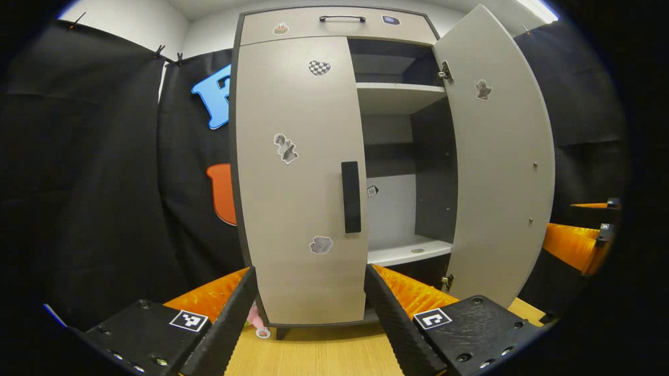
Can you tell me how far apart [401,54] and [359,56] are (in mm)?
118

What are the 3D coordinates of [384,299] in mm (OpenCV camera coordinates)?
(30, 73, 105)

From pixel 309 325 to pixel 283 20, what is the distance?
2.874ft

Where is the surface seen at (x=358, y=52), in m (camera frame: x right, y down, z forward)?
(0.072, -0.392, 0.440)

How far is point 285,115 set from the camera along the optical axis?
0.375m

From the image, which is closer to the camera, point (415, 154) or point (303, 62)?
point (303, 62)

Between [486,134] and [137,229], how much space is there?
114.3 centimetres

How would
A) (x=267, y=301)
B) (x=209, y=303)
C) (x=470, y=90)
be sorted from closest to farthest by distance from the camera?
(x=209, y=303)
(x=470, y=90)
(x=267, y=301)

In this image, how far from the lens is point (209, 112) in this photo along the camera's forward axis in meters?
0.762

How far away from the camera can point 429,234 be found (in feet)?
2.017

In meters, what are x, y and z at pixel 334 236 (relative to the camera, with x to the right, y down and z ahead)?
(0.001, 0.110, 0.412)

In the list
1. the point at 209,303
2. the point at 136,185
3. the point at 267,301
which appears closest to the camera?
the point at 209,303

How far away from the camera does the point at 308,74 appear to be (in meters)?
0.370

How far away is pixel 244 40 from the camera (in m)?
0.347

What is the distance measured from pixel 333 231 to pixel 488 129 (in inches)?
14.88

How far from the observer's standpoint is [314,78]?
0.372m

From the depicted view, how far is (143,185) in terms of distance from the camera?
60.8 cm

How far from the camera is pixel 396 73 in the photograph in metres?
0.594

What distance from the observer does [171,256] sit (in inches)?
28.26

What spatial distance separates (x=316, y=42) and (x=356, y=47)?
0.364ft

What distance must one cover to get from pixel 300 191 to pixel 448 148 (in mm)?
383

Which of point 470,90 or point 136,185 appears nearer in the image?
point 470,90

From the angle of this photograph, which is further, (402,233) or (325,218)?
(402,233)
